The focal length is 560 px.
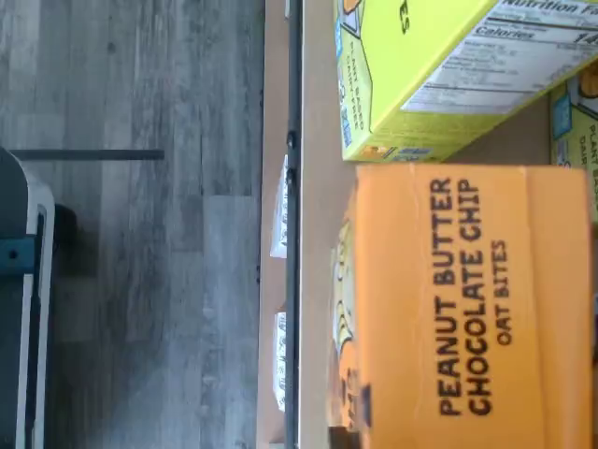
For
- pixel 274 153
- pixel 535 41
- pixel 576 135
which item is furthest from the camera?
pixel 274 153

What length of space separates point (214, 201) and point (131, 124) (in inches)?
7.83

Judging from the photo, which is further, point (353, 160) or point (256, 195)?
point (256, 195)

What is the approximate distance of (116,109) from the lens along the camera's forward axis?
1.00 m

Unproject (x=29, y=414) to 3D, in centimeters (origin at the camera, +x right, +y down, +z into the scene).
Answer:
(-31.2, 20.2, 63.7)

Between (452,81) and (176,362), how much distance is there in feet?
2.77

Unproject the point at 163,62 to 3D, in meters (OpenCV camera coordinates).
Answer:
(-0.258, -0.309, 1.017)

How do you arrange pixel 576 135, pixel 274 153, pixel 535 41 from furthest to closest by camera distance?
pixel 274 153 > pixel 576 135 > pixel 535 41

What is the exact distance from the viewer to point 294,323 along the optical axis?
27.4 cm

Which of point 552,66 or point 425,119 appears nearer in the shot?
point 552,66

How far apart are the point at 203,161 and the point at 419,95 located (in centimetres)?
83.9

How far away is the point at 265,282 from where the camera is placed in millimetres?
893

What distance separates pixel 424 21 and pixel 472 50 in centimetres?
1.9

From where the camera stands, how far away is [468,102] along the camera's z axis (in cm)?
19.6

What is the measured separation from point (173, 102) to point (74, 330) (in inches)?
16.72

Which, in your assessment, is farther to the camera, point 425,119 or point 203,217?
point 203,217

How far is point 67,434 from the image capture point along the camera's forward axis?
907 mm

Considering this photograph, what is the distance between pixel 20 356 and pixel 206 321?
366 millimetres

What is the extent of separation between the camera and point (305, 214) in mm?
266

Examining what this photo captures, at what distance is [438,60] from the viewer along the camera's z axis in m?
0.16

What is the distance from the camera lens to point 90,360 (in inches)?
36.48

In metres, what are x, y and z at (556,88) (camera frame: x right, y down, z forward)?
(0.123, -0.072, 0.279)

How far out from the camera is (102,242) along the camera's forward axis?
3.140ft
